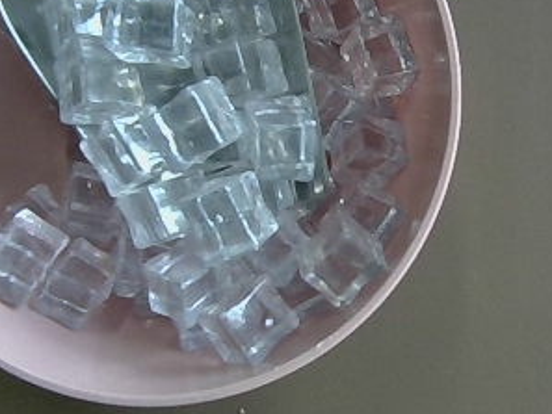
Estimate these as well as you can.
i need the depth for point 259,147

284 mm

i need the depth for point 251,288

293 mm

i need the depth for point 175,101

285 mm

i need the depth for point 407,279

360 mm

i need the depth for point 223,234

284 mm

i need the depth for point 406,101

324 mm

